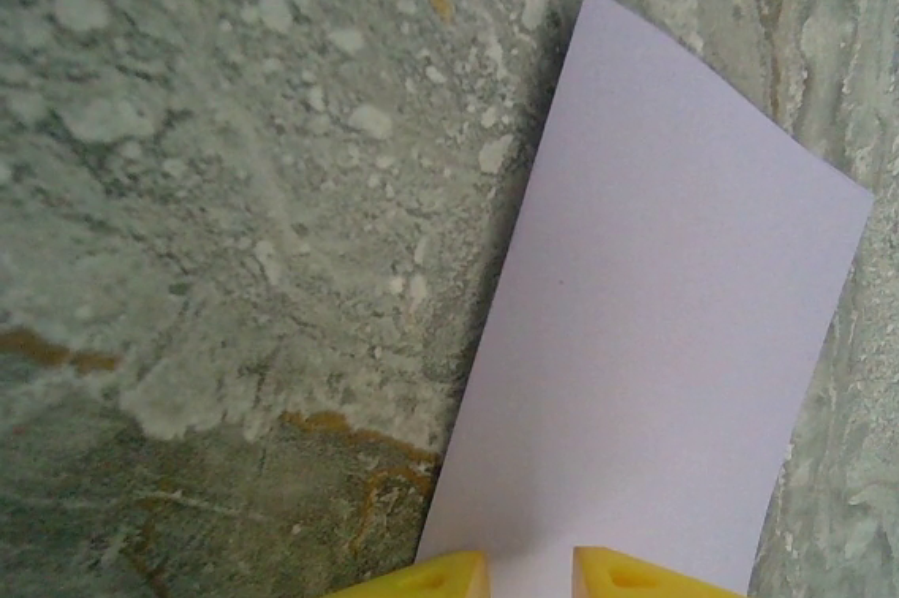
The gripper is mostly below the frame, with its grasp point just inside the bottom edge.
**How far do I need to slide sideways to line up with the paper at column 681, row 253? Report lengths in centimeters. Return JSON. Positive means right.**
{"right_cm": 2.5}

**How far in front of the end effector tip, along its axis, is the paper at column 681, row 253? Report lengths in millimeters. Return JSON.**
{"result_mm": 27}

